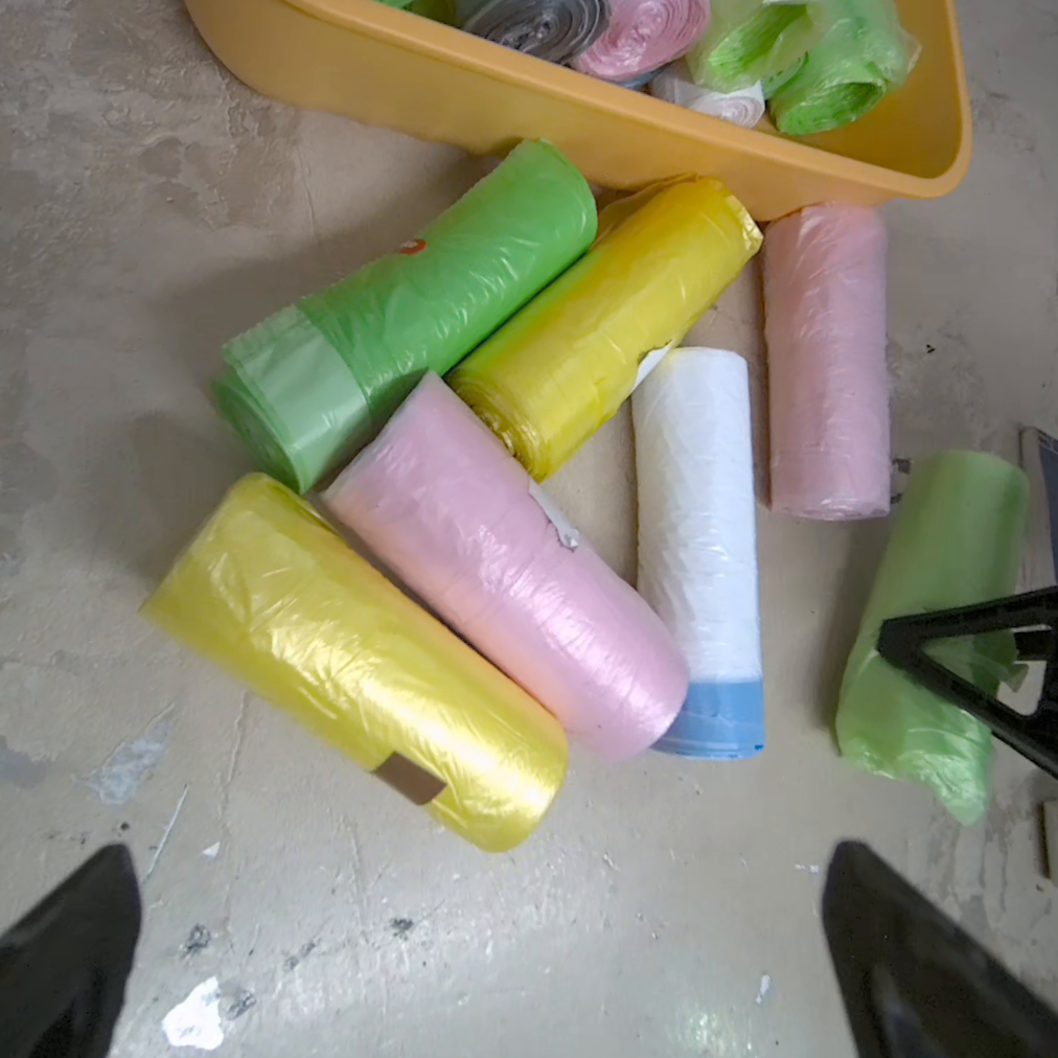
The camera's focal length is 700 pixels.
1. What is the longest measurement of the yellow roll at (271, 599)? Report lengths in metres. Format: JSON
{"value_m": 0.126}
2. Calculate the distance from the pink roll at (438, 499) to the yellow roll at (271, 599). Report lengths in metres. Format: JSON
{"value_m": 0.053}
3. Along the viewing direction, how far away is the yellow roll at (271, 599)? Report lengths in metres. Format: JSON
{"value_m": 0.185}
